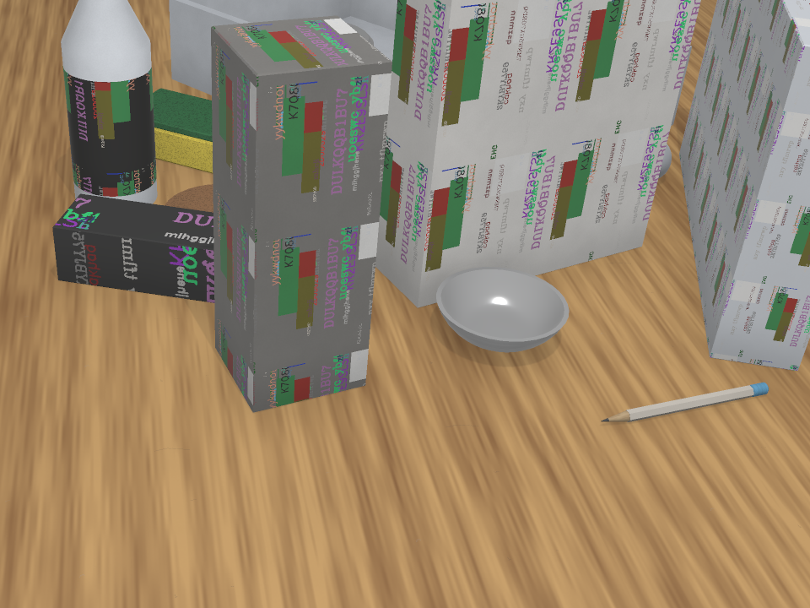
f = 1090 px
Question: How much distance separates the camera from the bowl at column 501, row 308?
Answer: 0.718 m

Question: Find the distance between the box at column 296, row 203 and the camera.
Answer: 0.552 m

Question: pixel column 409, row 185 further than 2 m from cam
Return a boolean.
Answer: false

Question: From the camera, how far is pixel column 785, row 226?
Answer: 0.642 m

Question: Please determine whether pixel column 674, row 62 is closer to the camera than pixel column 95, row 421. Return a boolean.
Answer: false

